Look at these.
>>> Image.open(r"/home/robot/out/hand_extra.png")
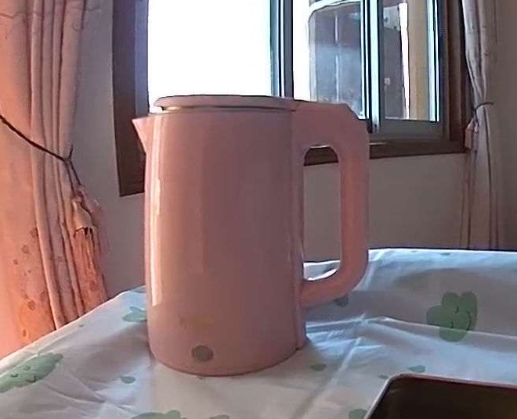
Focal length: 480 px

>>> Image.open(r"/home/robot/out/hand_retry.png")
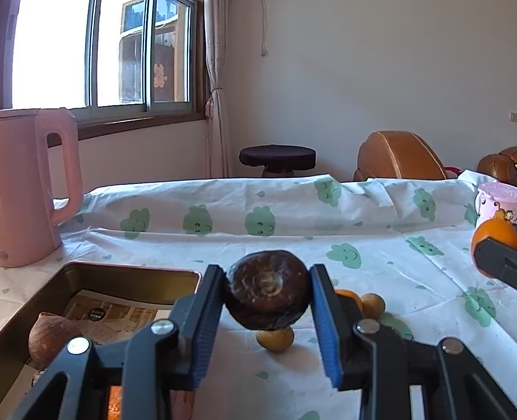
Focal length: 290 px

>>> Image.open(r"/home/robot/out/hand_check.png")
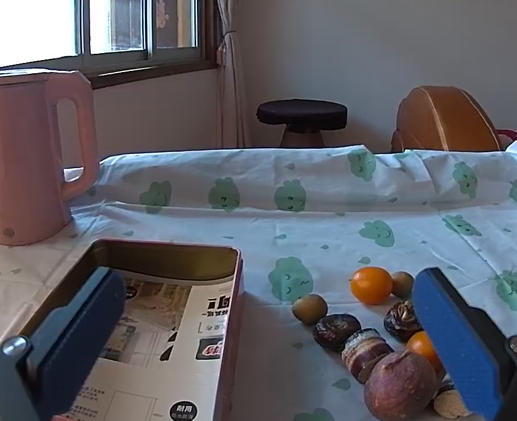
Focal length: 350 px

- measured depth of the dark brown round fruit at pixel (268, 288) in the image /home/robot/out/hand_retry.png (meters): 0.11
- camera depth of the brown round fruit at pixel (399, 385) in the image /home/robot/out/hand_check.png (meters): 0.18
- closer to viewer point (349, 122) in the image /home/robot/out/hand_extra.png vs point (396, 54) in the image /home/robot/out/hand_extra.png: point (349, 122) in the image /home/robot/out/hand_extra.png
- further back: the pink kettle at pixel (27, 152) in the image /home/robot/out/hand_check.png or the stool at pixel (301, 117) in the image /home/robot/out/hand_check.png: stool
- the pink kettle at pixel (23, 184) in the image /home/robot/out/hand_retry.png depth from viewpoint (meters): 0.29
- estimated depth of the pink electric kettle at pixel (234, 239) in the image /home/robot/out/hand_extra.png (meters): 0.36
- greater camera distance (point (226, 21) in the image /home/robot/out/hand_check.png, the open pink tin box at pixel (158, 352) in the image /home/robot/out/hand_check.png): point (226, 21) in the image /home/robot/out/hand_check.png
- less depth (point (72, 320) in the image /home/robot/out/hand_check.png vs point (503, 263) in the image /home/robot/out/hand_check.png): point (72, 320) in the image /home/robot/out/hand_check.png
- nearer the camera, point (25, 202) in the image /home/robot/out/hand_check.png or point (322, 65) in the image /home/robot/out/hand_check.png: point (25, 202) in the image /home/robot/out/hand_check.png
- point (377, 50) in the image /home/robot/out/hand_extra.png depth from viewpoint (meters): 1.82
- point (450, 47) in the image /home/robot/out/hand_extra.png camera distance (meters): 2.19
